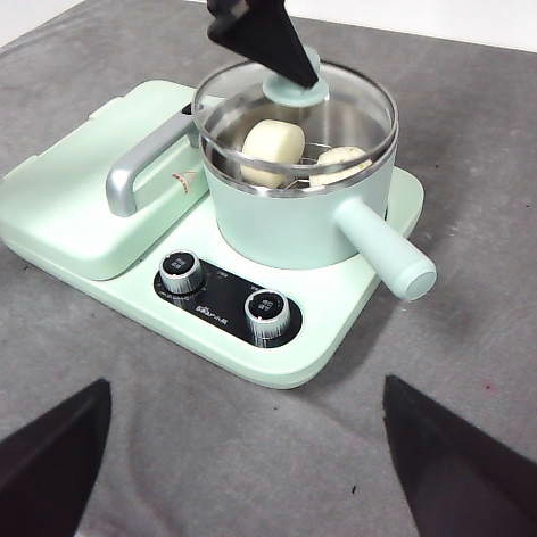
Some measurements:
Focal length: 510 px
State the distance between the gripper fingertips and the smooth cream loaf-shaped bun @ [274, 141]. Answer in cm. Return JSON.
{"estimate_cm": 33.1}
